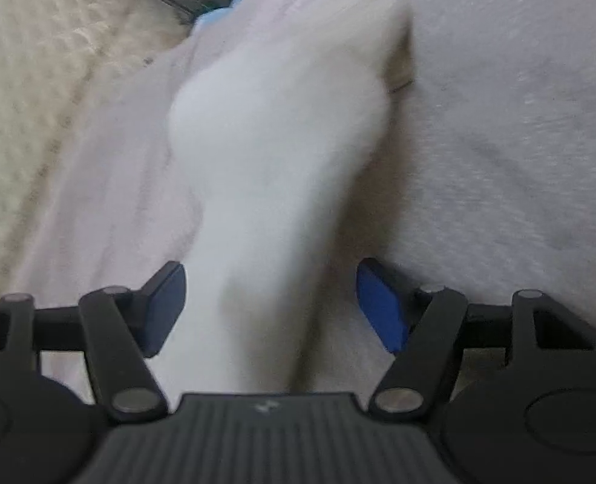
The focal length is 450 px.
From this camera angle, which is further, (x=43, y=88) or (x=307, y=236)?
(x=43, y=88)

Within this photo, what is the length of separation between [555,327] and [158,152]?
0.52m

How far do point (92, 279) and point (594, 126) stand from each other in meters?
0.57

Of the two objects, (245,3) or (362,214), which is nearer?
(362,214)

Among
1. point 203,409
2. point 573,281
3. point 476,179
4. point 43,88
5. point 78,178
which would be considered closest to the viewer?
point 203,409

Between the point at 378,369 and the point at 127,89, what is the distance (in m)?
0.59

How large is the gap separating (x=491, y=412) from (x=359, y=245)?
100 mm

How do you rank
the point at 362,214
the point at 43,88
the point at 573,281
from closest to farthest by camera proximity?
the point at 573,281
the point at 362,214
the point at 43,88

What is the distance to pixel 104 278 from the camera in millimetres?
512

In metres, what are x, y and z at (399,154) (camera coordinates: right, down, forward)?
(0.038, -0.032, 0.161)

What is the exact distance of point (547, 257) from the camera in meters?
0.10

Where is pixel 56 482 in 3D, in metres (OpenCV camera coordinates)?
(-0.027, 0.030, 0.042)

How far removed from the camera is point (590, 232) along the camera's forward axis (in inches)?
3.53

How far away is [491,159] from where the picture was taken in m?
0.13

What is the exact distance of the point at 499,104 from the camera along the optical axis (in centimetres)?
12.9

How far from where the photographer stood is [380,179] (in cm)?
16.0

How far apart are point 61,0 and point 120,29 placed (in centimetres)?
15.5

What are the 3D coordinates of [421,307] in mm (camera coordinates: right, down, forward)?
(28, 15, 100)

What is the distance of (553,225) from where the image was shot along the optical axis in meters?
0.10

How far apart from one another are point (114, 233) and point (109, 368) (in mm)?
508

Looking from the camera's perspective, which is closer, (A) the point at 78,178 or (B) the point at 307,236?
(B) the point at 307,236

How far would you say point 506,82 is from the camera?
0.13 metres

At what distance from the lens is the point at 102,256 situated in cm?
54.2
